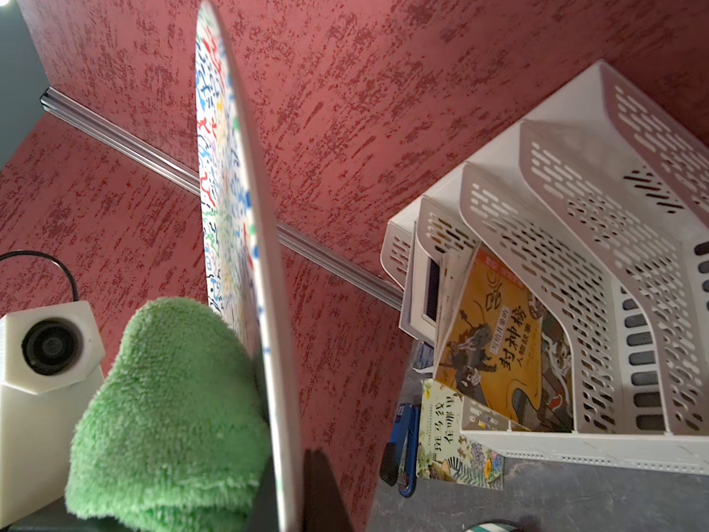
the point at (138, 443) distance to camera (cm)	8.3
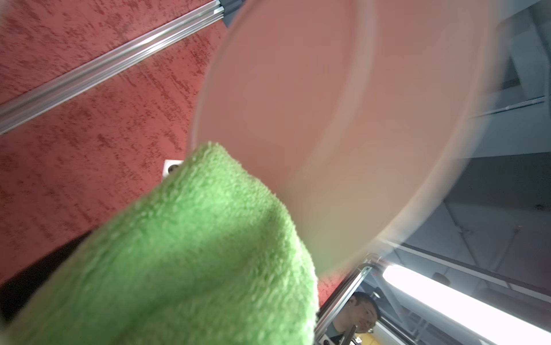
the point at (59, 109) distance to camera (cm)	49.4
